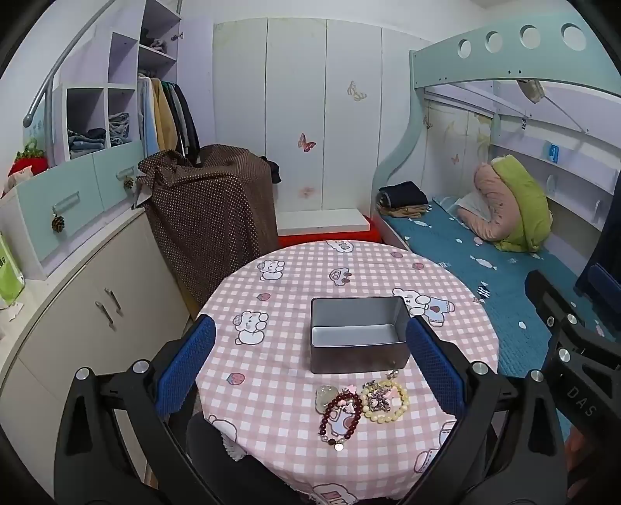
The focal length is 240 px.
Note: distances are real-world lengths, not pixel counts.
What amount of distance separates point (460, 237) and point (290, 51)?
1.617 m

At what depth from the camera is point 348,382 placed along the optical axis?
29.4 cm

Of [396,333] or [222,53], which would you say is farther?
[222,53]

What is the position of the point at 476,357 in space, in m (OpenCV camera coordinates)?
(0.276, 0.178, 0.296)

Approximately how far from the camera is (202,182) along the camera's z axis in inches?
33.09

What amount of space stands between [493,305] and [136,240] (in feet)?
4.858

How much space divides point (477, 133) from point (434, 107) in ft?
1.652

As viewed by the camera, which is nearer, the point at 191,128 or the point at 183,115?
the point at 183,115

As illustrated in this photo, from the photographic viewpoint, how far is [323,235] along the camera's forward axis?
149.3cm

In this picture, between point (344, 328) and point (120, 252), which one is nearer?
point (344, 328)

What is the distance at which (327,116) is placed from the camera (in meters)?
1.415

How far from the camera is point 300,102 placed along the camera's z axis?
135.0 centimetres

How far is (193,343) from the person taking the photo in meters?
0.085

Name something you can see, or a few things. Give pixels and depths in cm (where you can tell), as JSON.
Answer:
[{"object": "pale yellow bead bracelet", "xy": [385, 402]}, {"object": "dark red bead bracelet", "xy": [339, 418]}, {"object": "round table", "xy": [295, 280], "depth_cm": 50.8}, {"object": "open metal tin", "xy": [358, 334], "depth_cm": 36.9}]

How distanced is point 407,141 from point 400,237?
757mm

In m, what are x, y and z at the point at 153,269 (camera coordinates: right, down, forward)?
(-0.694, 0.087, 0.881)

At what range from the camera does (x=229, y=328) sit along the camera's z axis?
1.255ft

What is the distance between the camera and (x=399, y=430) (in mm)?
220
